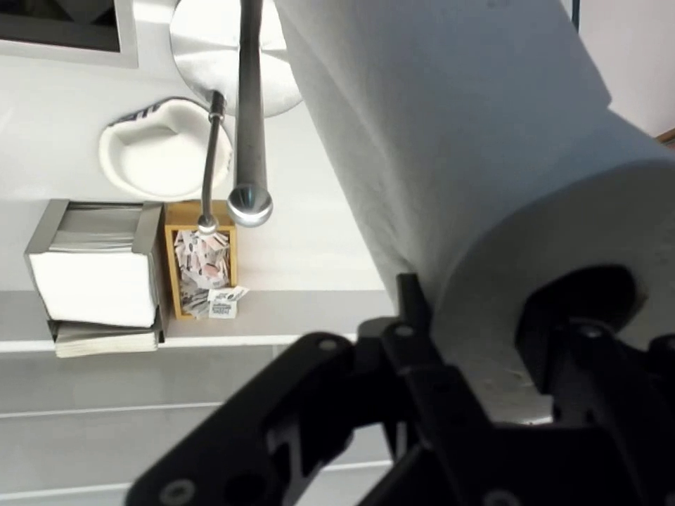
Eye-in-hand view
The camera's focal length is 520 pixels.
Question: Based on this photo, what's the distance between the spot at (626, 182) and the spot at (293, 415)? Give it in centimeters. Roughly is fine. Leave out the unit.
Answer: 9

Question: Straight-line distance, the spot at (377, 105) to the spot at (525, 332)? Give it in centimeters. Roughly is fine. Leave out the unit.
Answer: 8

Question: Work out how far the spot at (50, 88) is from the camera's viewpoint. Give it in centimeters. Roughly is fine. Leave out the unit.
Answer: 61

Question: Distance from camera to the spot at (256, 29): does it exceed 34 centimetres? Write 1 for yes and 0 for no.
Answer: 1

